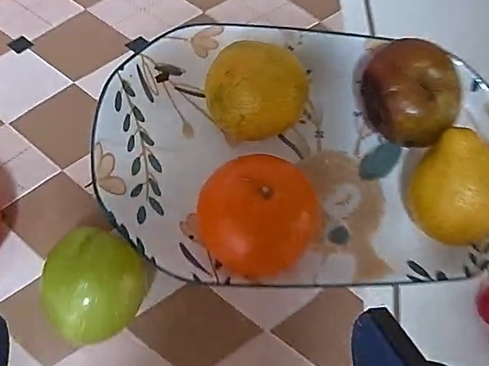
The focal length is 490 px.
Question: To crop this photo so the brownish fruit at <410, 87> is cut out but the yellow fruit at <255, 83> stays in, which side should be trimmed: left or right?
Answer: Right.

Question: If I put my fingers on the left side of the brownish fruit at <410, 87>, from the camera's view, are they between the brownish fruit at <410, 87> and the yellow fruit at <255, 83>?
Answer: Yes.

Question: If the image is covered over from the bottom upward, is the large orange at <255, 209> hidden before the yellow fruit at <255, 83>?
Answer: Yes.

